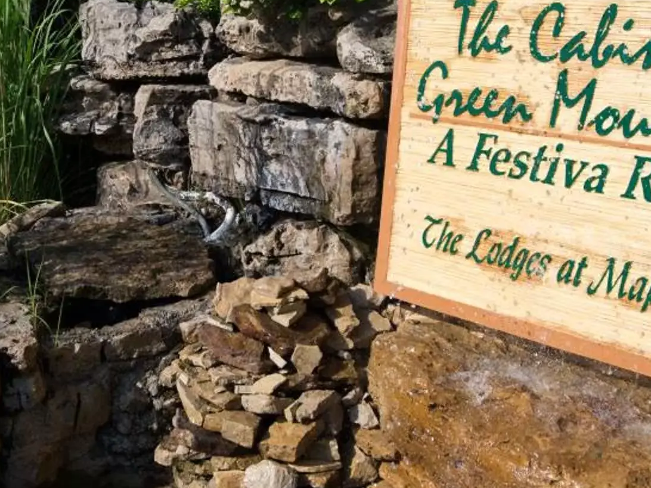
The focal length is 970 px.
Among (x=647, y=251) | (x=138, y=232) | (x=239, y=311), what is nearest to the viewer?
(x=647, y=251)

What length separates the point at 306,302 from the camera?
307 centimetres

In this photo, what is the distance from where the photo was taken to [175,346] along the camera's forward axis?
3091mm

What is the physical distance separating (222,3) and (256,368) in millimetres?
1420

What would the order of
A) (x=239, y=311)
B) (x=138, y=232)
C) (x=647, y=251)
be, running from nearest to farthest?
(x=647, y=251)
(x=239, y=311)
(x=138, y=232)

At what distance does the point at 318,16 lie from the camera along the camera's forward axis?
11.1 feet

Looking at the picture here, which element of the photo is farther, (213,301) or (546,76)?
(213,301)

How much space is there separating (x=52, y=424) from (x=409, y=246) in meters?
1.17

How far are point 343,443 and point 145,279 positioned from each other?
0.81 meters

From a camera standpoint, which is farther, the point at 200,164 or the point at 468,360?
the point at 200,164

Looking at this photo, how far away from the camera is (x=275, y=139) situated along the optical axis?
11.1 ft

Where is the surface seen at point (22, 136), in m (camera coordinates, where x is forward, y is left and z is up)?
(3.94, 1.26, 0.45)

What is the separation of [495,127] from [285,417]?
3.39ft

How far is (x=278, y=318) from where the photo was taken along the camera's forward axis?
299 cm

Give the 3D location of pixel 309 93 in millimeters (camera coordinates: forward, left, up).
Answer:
(3315, 57, 520)

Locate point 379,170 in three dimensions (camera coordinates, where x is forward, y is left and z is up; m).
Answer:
(3.20, -0.17, 0.25)

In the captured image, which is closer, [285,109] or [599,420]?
[599,420]

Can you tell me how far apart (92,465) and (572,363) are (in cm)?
145

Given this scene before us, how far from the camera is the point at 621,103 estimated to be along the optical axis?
255cm

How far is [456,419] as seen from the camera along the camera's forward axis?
275 cm

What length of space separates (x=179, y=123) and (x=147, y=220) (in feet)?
1.81

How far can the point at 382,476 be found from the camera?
294cm

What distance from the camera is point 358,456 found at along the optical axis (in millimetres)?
2967
